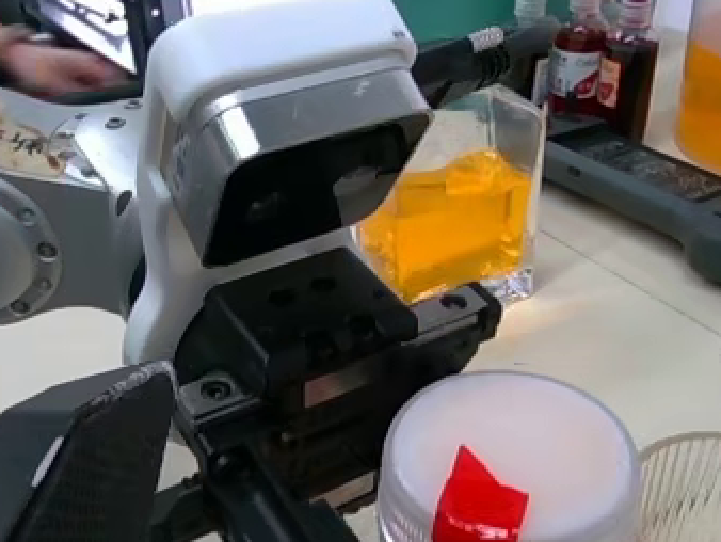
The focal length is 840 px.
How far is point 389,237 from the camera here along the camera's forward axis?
0.437 meters

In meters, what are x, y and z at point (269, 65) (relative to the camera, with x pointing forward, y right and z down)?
(0.145, -0.015, -0.035)

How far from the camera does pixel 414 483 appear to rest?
128 mm

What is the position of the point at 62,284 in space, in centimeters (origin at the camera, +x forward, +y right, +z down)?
(25.0, -8.8, 0.4)

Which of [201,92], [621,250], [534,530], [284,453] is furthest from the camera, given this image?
[621,250]

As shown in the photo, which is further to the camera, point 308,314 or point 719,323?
point 719,323

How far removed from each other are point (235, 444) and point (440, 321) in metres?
0.055

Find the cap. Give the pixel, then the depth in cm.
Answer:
(506, 468), 12.9 cm

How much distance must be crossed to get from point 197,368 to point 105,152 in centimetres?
7.9

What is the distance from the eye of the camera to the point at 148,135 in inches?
6.63

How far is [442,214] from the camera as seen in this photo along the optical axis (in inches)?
17.15

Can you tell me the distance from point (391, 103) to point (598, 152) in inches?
18.19

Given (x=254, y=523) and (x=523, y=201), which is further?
(x=523, y=201)

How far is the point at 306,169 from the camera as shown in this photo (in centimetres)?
15.4

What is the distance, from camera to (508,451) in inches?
5.21

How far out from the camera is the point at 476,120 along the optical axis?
43.7cm

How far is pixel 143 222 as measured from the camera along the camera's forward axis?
0.617ft

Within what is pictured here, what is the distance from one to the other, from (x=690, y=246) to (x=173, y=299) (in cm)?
37.7
